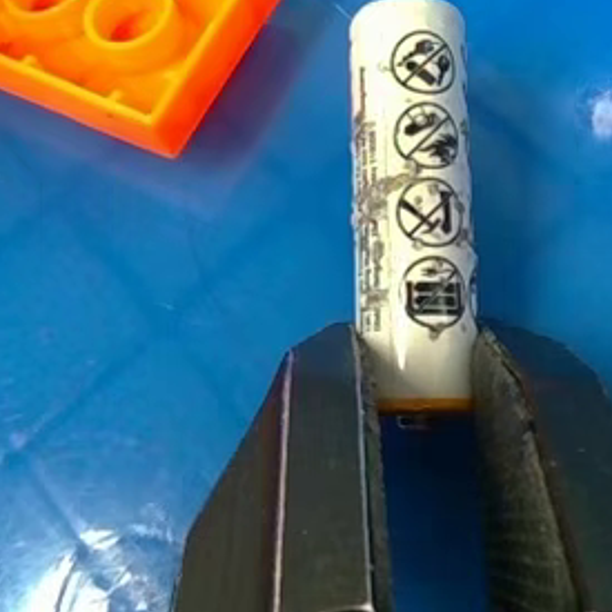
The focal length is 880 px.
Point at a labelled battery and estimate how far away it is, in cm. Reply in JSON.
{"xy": [415, 257], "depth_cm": 9.6}
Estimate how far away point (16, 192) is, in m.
0.131
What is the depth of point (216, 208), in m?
0.122
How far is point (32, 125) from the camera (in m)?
0.134
